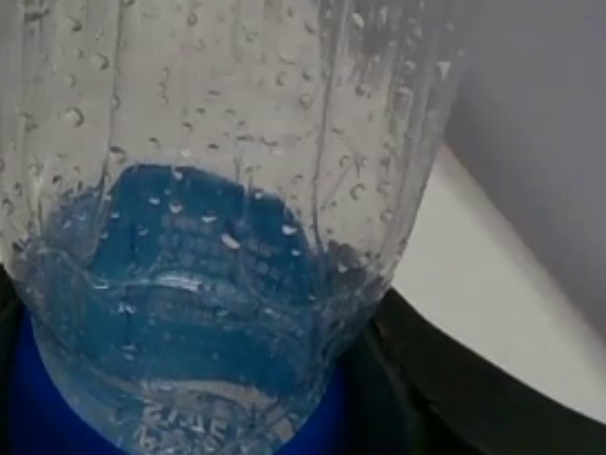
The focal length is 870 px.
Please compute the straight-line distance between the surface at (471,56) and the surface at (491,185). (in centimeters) Close to 8.8 centimeters.
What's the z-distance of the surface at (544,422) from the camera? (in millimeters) I'd estimate 80 millimeters.
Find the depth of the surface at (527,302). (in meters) Its depth is about 0.542 meters.
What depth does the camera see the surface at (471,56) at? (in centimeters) Maybe 52.0 centimeters.
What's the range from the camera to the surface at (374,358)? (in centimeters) The depth is 10.1 centimeters.
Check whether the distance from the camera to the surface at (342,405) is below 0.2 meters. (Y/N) Y.
